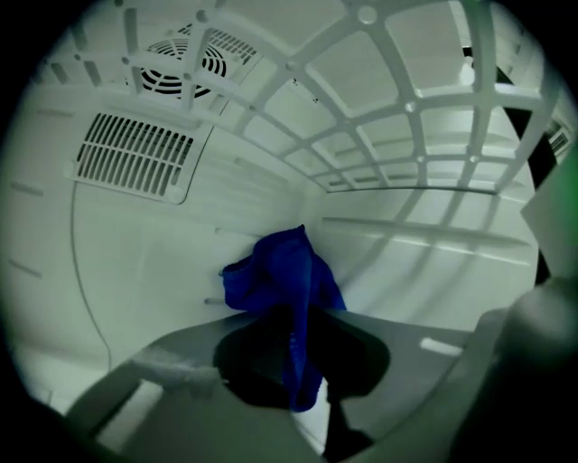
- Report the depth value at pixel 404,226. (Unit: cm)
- The depth is 8.4 centimeters.
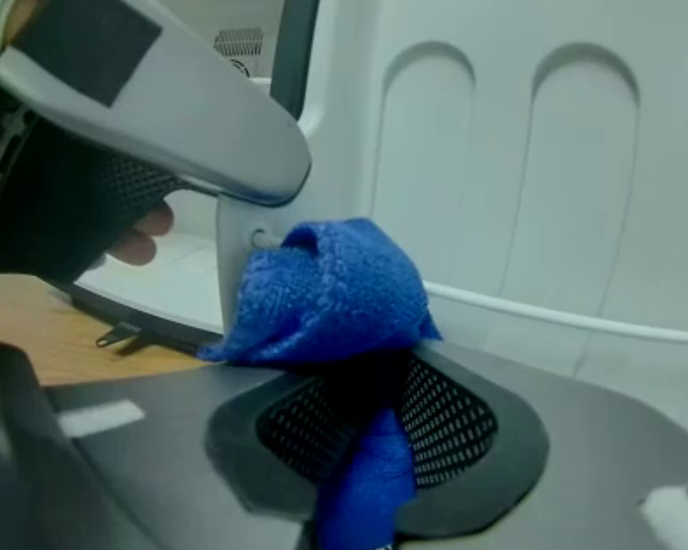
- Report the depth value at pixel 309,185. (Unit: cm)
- The depth is 9.7 centimeters.
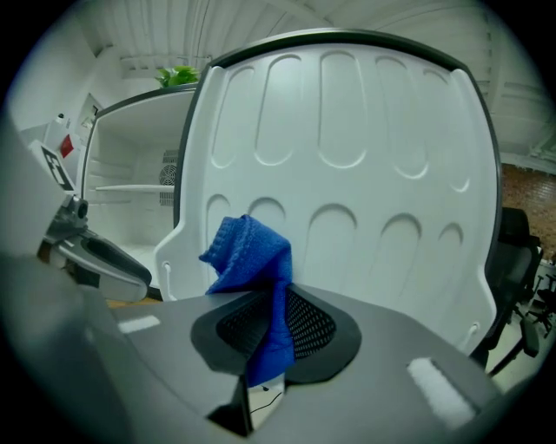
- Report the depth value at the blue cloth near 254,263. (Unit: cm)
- The depth is 9.5 centimeters.
